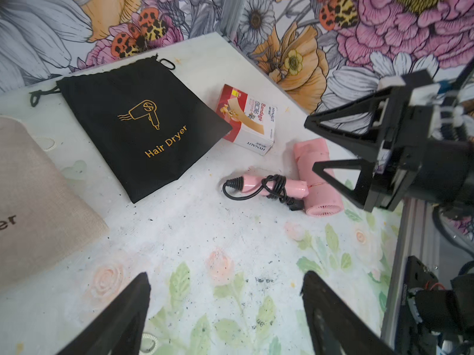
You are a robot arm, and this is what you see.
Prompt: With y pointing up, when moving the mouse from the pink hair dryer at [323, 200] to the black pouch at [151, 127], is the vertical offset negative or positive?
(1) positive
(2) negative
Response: 1

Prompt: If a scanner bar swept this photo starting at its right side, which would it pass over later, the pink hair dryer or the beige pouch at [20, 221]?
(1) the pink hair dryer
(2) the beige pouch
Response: 2

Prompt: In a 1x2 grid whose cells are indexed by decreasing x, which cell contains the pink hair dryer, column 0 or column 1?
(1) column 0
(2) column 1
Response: 1

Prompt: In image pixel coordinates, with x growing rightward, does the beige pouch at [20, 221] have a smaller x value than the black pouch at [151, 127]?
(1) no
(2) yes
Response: 2

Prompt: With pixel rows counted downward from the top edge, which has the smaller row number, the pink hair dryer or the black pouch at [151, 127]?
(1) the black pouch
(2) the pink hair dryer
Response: 1

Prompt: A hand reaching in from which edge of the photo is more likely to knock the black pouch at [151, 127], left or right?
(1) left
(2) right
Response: 1

